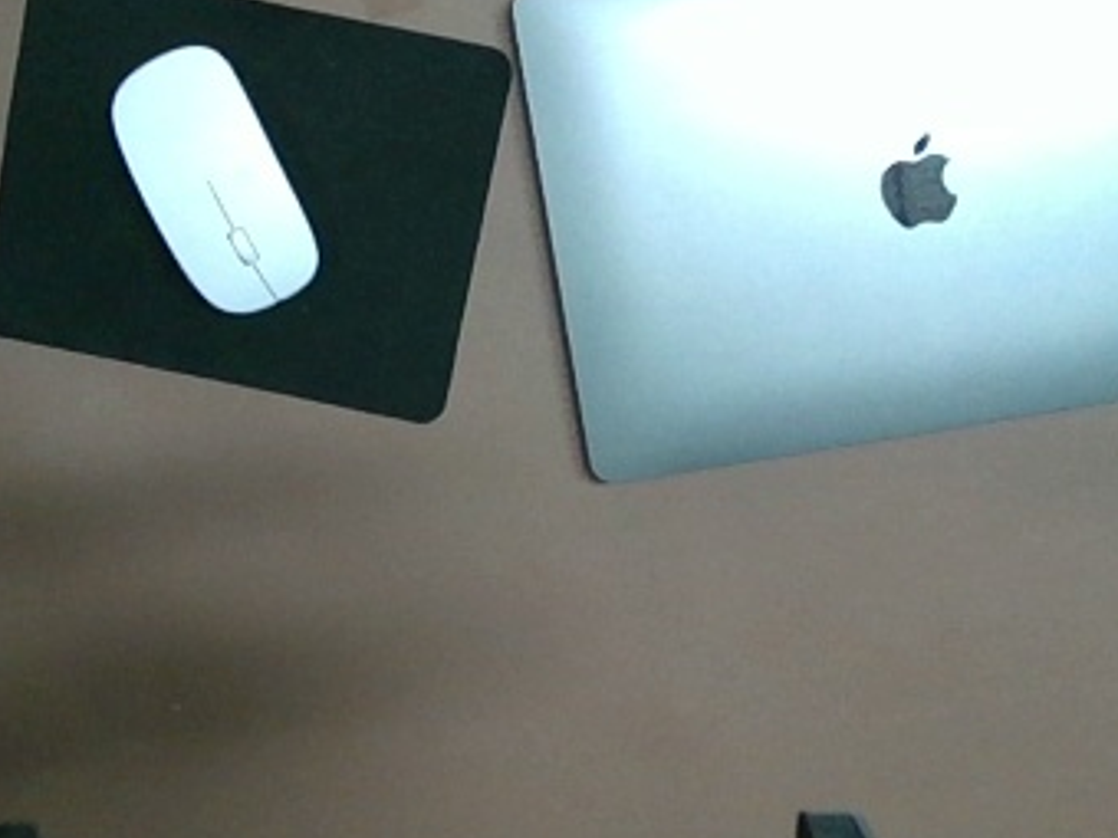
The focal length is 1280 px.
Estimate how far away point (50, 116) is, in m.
0.539
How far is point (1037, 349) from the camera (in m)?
0.534
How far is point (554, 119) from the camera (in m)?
0.525
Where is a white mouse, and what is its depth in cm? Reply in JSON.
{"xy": [202, 156], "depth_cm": 51.9}
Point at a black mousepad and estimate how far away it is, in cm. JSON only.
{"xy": [383, 119], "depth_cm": 53.5}
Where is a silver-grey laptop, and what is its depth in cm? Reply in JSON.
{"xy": [945, 169], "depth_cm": 52.4}
